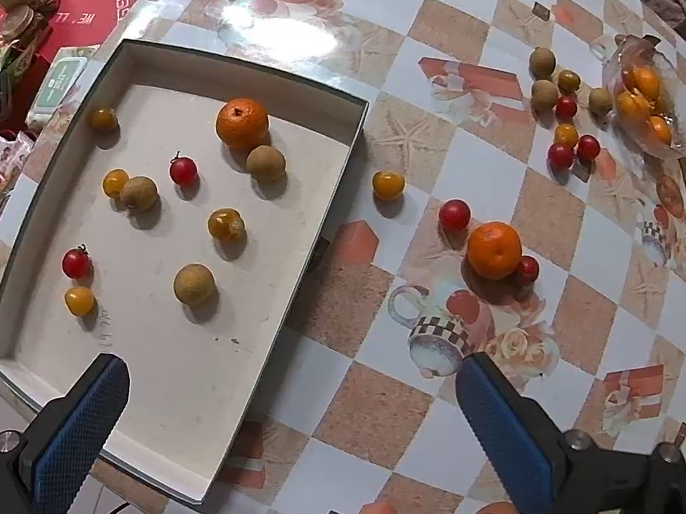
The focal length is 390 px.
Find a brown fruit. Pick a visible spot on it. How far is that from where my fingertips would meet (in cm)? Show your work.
Where the fingertips would meet: pixel (294, 353), depth ~ 12.9 cm
Brown fruit: pixel (266, 164), depth ~ 25.1 cm
Ahead = object depth - fingertip depth = 25.1 - 12.9 = 12.2 cm
Right of the fingertips ~ -1.7 cm
Down from the fingertips ~ -9.0 cm
Total distance = sqrt(ahead**2 + right**2 + down**2) = sqrt(12.2**2 + (-1.7)**2 + (-9.0)**2) = 15.3 cm
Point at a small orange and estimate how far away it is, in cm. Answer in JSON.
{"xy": [495, 244], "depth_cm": 22.5}
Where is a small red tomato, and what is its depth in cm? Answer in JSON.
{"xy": [453, 216], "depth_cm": 24.3}
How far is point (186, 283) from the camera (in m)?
0.236
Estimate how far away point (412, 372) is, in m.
0.246
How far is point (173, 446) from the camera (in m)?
0.242
